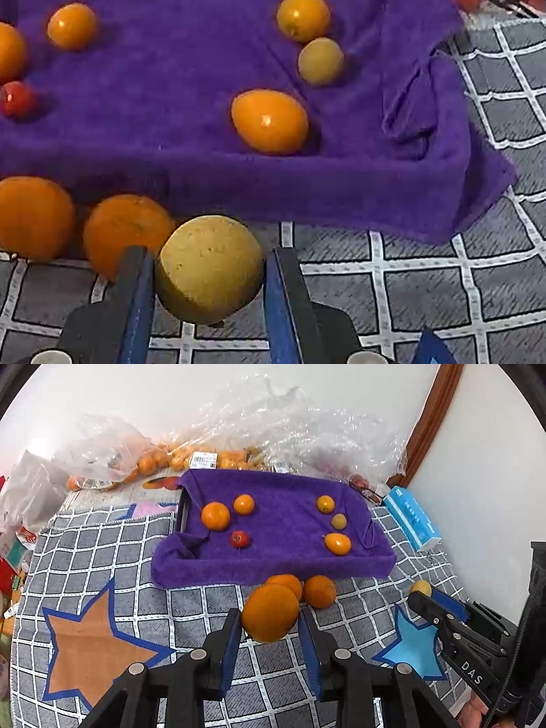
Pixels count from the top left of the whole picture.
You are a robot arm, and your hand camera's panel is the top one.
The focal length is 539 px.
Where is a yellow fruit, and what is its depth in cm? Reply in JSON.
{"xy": [210, 268], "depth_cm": 10.6}
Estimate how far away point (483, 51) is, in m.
0.330
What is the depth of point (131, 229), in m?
0.225
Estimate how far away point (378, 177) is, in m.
0.229
